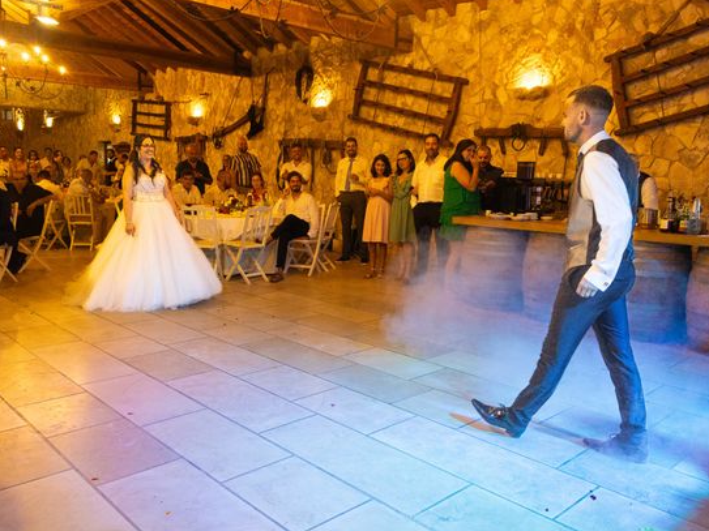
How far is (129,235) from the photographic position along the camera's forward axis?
16.9 feet

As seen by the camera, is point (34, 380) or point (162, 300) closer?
point (34, 380)

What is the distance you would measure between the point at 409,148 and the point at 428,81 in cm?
90

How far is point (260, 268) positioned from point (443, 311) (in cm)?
229

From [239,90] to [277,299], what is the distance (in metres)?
7.15

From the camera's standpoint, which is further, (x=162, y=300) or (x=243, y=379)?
(x=162, y=300)

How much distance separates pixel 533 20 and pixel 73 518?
6.87 meters

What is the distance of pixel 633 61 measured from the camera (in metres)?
6.23

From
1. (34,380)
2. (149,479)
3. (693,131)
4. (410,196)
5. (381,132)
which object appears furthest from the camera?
(381,132)

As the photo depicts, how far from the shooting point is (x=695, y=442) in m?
2.86

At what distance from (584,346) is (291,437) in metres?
2.74

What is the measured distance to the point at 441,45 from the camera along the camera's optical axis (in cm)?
792

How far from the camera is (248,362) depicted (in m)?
3.79

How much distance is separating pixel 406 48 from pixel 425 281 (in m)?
3.46

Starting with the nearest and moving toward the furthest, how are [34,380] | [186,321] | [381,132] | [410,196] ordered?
1. [34,380]
2. [186,321]
3. [410,196]
4. [381,132]

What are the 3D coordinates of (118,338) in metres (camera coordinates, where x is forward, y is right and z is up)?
(4.21, -1.69, -0.52)

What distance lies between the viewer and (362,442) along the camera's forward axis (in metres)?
2.68

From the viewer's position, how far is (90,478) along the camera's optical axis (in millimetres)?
2269

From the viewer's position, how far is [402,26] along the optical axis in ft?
27.4

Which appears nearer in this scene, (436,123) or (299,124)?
(436,123)

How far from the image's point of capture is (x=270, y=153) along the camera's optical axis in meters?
10.9

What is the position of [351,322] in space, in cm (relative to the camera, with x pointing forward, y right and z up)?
(491, -2, -47)

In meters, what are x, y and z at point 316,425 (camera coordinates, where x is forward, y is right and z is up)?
(2.84, -0.18, -0.77)
